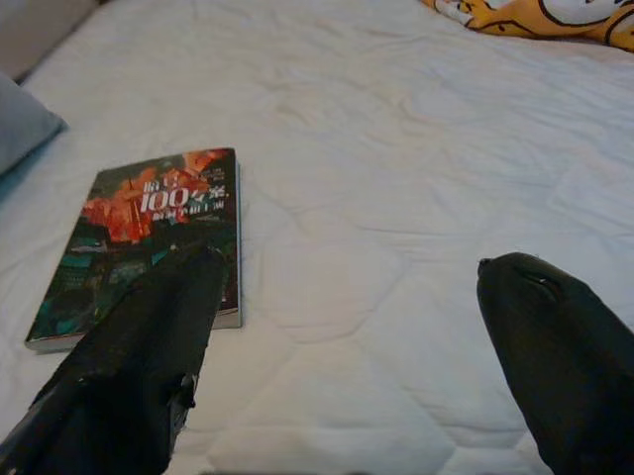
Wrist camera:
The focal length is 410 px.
Please verify whether the lens is less than 290 mm from the surface at (454, 25). (Y/N) Answer: N
I'd like to know which is nearer the camera: the surface at (293, 378) or the surface at (520, 318). Reply in plain English. Answer: The surface at (520, 318), by the look of it.
Looking at this photo, what's the depth of the surface at (113, 263) (mm)? Reply in plain English. Answer: About 337 mm.
Estimate how far from the lens the surface at (448, 128) is. Report lengths in mm. Reply in plain English. Answer: Somewhere near 473 mm.
Can you tell me which is farther away, the surface at (217, 173) or the surface at (308, 129)? Reply in plain English. Answer: The surface at (308, 129) is the more distant one.
how far is the surface at (448, 128) from the surface at (293, 378) in real life
Report lengths in mm. Reply in plain English. Answer: Around 341 mm.
